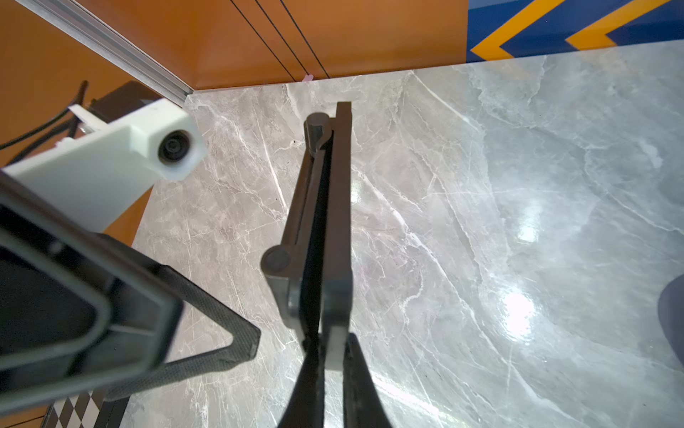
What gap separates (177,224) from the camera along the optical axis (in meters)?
0.455

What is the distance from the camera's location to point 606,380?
17.6 cm

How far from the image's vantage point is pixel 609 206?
0.649 feet

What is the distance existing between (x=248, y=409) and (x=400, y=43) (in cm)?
46.6

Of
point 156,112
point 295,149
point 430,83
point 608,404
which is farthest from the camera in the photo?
point 295,149

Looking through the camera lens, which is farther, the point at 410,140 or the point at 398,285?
the point at 410,140

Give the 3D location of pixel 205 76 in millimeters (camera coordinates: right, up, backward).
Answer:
(-276, 265, -514)

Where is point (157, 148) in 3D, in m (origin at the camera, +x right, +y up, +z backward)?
(-0.090, 0.028, -0.122)

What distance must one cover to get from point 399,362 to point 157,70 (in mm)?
688

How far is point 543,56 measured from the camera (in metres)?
0.248

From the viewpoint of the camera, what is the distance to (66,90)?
0.439 m

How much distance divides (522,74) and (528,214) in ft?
0.463

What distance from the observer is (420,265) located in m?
0.250

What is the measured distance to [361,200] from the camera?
0.979 ft

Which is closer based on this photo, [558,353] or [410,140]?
[558,353]

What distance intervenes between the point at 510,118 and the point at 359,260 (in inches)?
8.32

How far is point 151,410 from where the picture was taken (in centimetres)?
36.7

